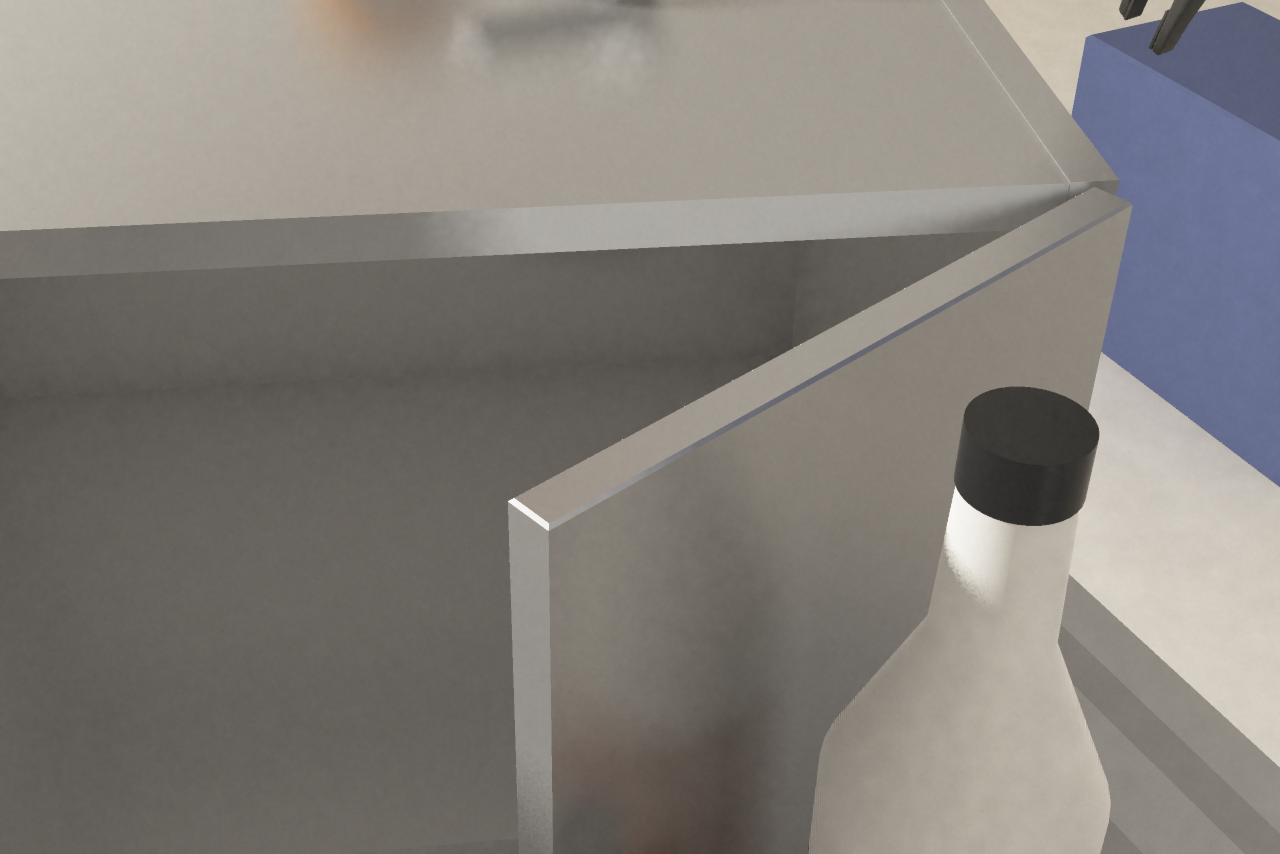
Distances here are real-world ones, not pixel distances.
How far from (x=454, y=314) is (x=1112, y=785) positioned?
397 millimetres

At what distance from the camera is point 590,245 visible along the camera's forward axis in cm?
50.0

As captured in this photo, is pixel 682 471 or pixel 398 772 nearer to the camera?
pixel 682 471

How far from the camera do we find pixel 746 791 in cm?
49.8

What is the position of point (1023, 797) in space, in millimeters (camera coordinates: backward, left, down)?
(-415, -93, 90)

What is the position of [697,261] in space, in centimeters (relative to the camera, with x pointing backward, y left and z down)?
(-87.9, -3.0, -8.5)

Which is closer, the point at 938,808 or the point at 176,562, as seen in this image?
the point at 938,808

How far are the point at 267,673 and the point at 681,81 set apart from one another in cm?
31.6

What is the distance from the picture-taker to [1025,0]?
10.132 ft

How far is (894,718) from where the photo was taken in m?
0.424

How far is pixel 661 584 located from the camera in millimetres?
416

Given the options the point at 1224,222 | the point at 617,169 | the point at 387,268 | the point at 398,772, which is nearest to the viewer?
the point at 617,169

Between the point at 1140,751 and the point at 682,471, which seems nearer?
the point at 682,471

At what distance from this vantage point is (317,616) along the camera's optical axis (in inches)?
29.35

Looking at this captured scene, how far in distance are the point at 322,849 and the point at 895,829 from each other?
0.291m

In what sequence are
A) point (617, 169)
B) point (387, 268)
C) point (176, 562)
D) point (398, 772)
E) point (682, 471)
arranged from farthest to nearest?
point (387, 268), point (176, 562), point (398, 772), point (617, 169), point (682, 471)

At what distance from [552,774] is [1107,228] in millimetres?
226

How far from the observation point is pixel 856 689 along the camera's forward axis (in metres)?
0.518

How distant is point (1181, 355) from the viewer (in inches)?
79.60

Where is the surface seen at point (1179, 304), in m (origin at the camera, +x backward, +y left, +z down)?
(-2.002, -0.631, -0.143)

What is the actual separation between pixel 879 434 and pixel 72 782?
379 millimetres

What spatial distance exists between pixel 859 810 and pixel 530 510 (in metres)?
0.123

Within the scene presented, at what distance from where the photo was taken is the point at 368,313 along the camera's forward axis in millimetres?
871
